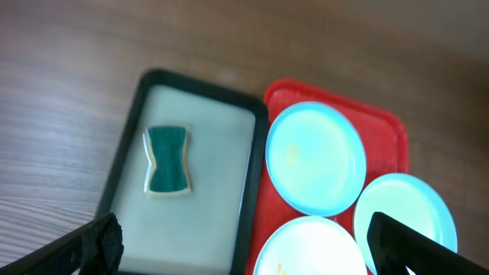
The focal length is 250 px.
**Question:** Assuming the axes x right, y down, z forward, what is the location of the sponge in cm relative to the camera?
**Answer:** (-10.5, 0.0, 32.7)

